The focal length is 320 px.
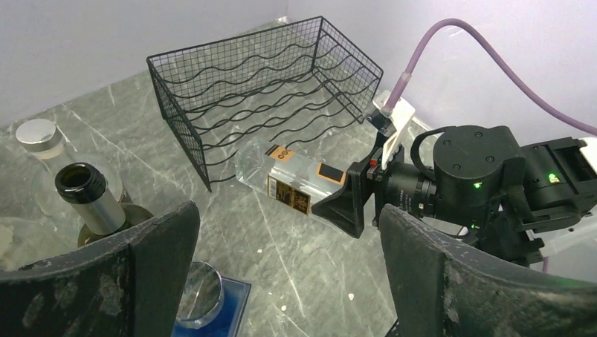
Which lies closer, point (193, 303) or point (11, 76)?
point (193, 303)

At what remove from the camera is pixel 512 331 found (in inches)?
2.33

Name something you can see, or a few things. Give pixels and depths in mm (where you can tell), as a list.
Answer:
- silver-capped clear bottle (39, 135)
- dark green bottle (92, 204): 239 mm

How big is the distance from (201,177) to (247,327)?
264mm

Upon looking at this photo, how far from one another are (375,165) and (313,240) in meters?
0.231

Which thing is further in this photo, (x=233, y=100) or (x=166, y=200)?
(x=233, y=100)

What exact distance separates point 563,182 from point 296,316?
368mm

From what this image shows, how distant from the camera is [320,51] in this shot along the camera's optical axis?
0.856m

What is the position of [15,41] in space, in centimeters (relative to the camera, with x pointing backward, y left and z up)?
(-51.3, 45.2, 20.4)

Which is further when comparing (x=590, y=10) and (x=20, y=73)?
(x=20, y=73)

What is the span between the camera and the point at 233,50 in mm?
798

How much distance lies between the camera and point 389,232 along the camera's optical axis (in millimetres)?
134

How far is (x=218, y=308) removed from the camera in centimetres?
18.5

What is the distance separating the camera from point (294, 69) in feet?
2.603

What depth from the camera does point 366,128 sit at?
2.344 feet

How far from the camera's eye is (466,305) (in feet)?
0.242

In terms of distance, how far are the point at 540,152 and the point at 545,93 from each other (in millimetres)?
383

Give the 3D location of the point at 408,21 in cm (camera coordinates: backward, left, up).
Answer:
(-69.9, -24.2, 32.3)
